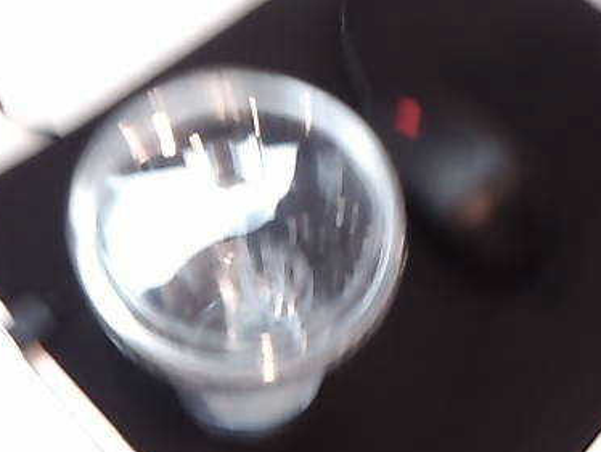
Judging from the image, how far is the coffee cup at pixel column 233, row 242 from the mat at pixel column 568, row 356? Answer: approx 19.6 cm
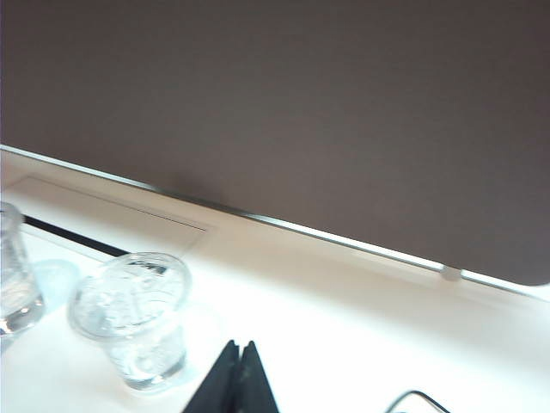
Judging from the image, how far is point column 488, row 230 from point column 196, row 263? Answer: approx 34.0 cm
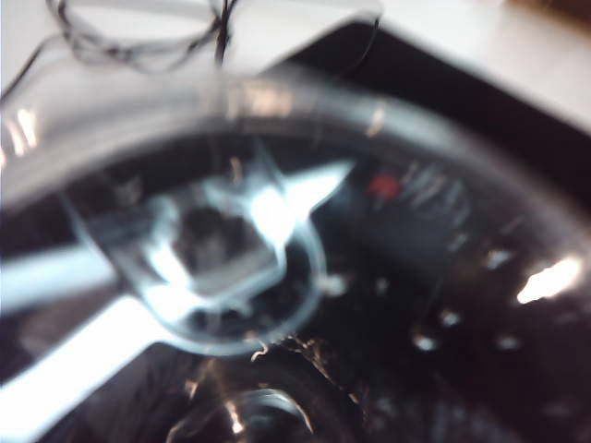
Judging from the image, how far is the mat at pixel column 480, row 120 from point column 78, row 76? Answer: approx 25.5 cm
